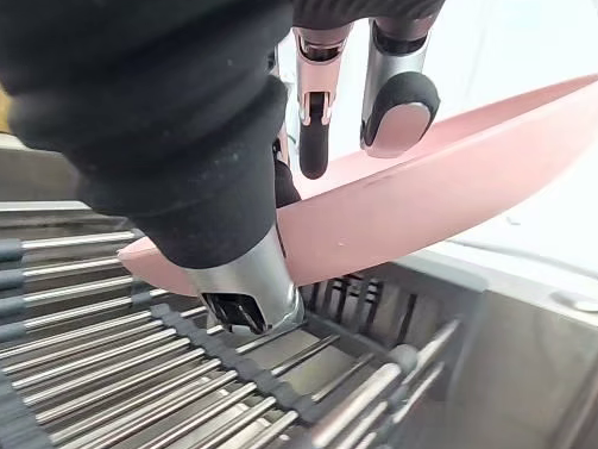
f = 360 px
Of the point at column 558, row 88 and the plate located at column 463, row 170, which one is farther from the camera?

The point at column 558, row 88 sits farther back.

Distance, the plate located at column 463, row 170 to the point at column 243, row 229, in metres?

It comes to 0.049 m.

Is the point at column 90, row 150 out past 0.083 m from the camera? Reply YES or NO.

NO

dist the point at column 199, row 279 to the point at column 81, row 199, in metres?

Around 0.029 m.

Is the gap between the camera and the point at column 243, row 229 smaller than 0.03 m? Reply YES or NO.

NO

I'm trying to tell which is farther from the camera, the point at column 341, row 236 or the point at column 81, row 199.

The point at column 341, row 236 sits farther back.

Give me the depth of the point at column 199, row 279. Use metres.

Its depth is about 0.078 m.

